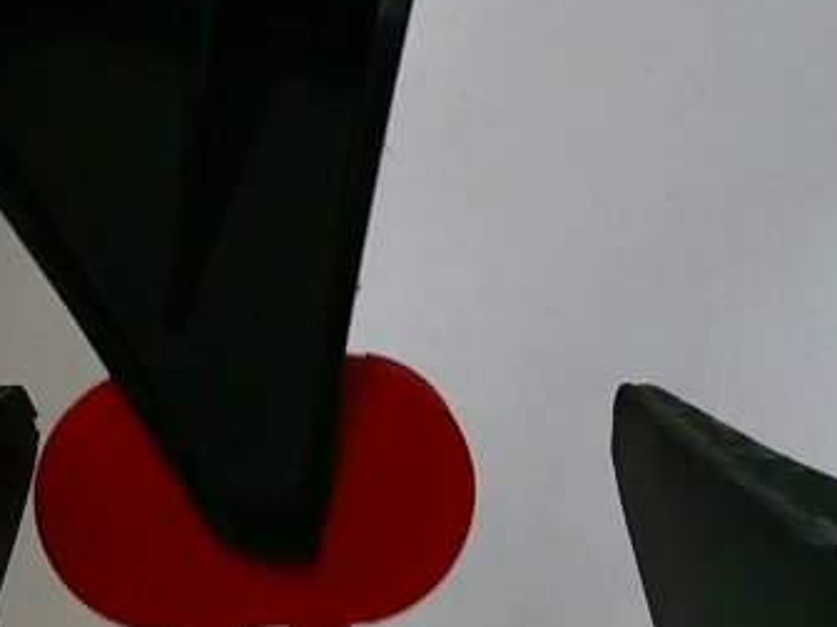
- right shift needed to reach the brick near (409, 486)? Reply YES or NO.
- YES.
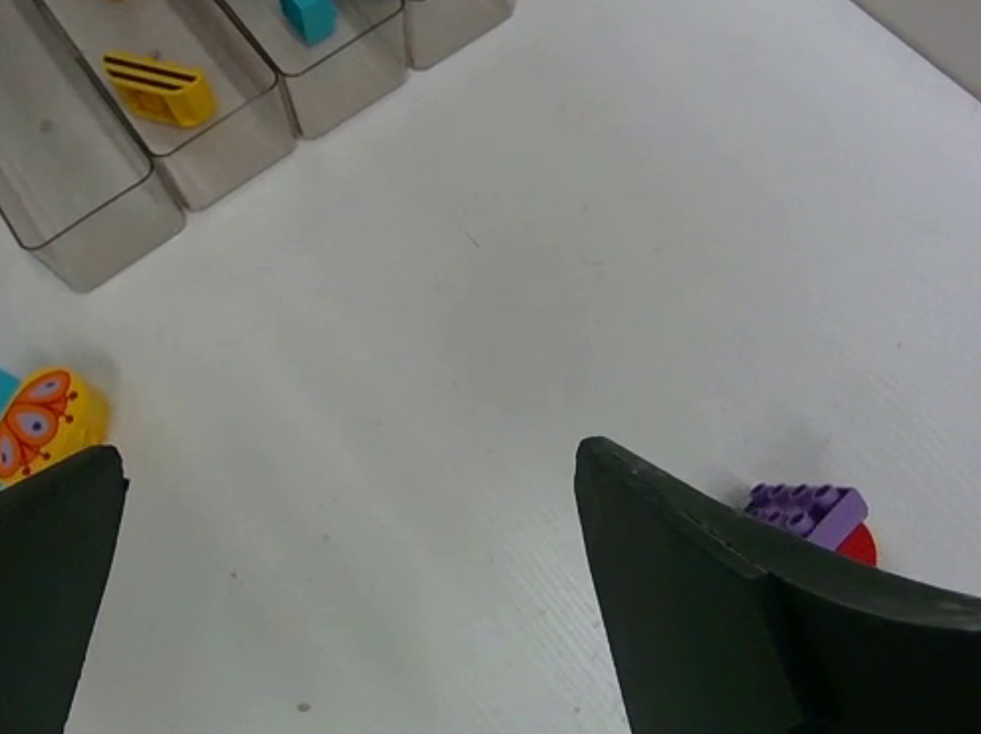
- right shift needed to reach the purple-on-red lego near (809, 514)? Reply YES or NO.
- YES.
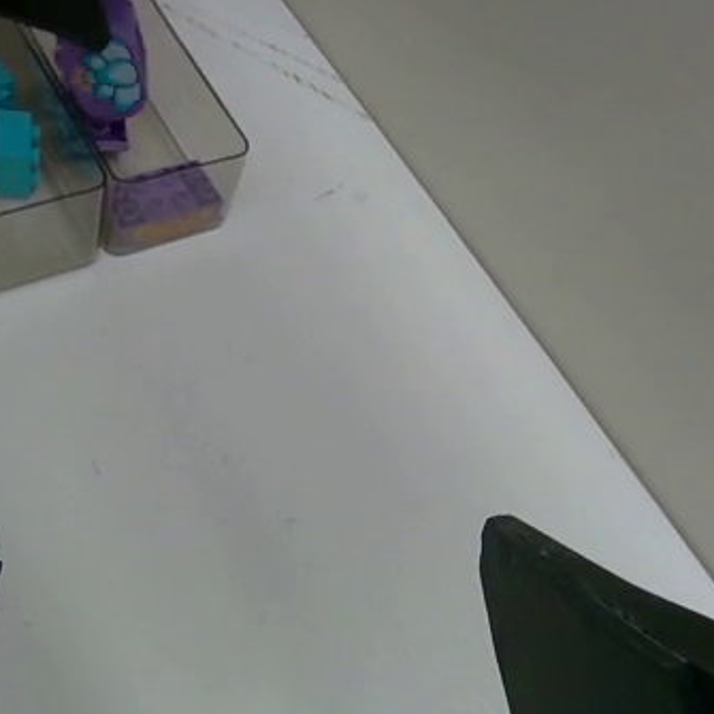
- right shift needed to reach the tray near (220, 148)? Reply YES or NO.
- NO.
